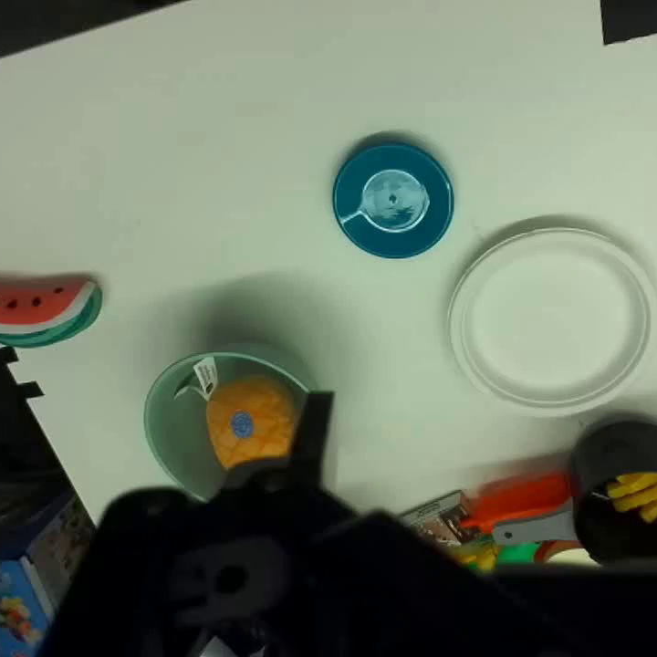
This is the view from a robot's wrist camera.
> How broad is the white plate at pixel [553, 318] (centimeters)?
About 17.2 centimeters.
